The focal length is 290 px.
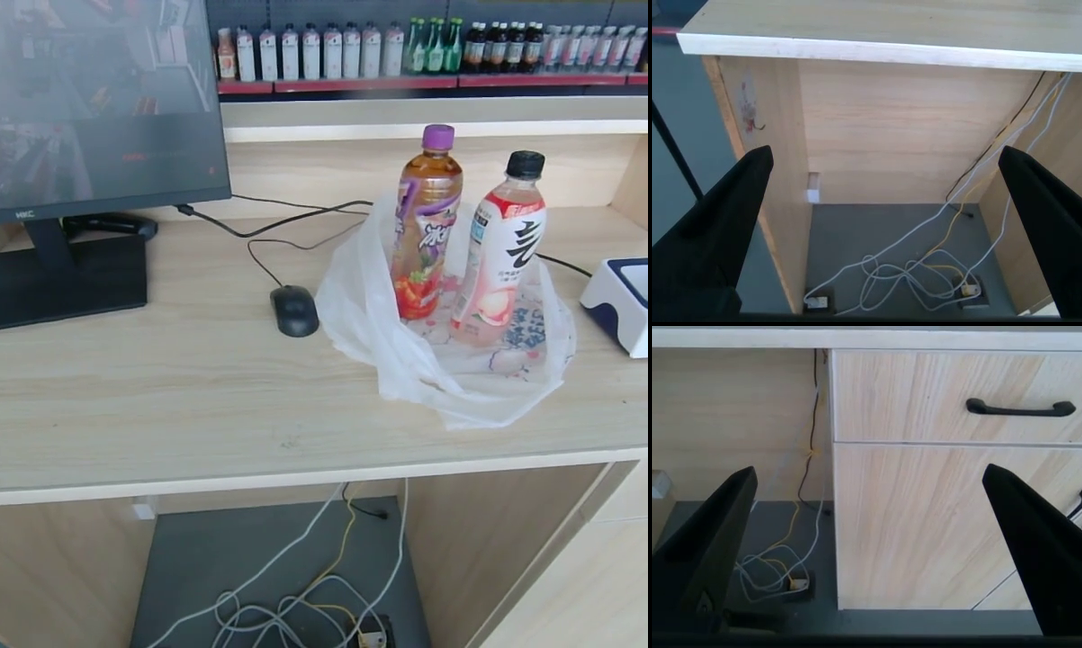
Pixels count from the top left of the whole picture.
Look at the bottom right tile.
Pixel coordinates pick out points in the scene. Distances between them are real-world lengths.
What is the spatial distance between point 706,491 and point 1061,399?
49.87 inches

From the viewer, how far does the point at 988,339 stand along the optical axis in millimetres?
308

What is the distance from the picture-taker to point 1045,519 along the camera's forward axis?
9.5 centimetres

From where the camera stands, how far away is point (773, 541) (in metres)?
1.17

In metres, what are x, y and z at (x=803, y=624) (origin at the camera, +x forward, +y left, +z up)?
(1.021, 0.225, -0.480)

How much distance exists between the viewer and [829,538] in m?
1.20

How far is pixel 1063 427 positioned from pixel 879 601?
75.0cm

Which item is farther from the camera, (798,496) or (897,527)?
(798,496)

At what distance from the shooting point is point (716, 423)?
37.26 inches

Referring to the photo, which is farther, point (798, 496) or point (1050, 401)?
point (798, 496)

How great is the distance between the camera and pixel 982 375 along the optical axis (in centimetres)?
34.1

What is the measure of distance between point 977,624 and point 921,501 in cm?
69.5

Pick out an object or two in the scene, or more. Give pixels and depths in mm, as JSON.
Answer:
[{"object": "drawer handle", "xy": [1020, 412], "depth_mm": 376}]

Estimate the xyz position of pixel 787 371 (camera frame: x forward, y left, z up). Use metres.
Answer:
(0.810, 0.224, 0.324)

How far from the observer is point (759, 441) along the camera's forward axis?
1015mm

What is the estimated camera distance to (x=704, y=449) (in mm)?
1040

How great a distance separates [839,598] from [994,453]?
2.224 feet

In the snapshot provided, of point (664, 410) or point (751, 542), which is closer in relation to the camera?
point (664, 410)
